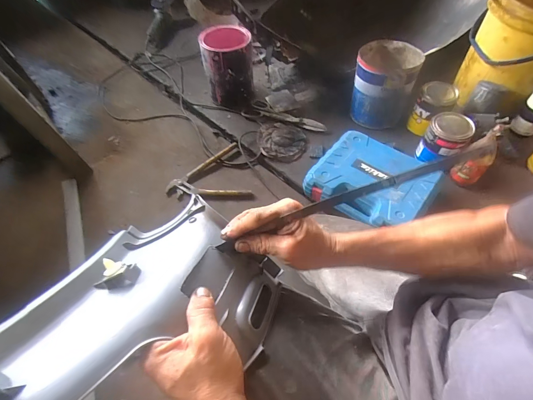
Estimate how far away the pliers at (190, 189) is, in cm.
83.1
